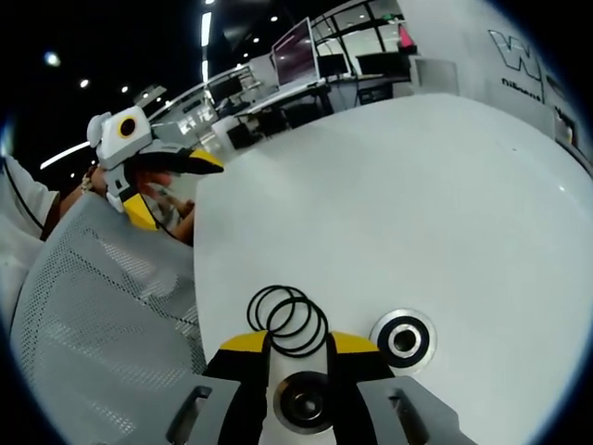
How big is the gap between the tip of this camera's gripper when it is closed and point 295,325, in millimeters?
12

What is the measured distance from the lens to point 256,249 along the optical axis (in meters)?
0.204

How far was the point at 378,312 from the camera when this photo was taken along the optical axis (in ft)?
0.397

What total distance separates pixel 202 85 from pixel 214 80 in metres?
0.340

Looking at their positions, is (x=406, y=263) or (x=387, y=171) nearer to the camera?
(x=406, y=263)

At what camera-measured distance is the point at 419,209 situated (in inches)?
6.69

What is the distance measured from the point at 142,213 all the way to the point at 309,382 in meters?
0.183

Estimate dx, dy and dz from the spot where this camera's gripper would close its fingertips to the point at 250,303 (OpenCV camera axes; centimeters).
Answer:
(-4.5, -0.4, 3.2)

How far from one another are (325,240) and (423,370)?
5.46 inches

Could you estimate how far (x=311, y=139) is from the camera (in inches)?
15.34

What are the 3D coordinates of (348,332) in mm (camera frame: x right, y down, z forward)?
(34, 65, 119)

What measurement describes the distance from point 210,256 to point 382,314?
19.6 centimetres

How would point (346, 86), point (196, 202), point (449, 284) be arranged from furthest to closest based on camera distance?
point (346, 86), point (196, 202), point (449, 284)

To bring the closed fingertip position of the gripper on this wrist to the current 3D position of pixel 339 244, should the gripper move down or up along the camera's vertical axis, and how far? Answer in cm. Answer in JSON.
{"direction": "up", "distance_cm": 5.4}

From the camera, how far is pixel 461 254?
0.122 metres

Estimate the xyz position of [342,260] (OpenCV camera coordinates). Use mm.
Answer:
(37, 21, 161)

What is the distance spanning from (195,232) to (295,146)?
0.268 metres

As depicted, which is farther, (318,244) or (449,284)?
(318,244)

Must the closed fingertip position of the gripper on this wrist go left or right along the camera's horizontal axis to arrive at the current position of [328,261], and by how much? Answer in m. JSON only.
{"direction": "right", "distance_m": 0.021}

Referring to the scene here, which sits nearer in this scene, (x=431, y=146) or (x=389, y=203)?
(x=389, y=203)

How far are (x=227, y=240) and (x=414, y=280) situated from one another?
20.7cm

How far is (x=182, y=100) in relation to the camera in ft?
11.246

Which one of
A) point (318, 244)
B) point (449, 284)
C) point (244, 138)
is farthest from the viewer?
point (244, 138)

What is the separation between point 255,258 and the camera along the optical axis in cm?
19.5

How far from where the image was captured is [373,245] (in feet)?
0.529

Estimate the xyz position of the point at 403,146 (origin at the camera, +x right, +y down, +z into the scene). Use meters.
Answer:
(0.173, -0.149, 0.266)

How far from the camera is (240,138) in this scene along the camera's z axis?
3112 mm
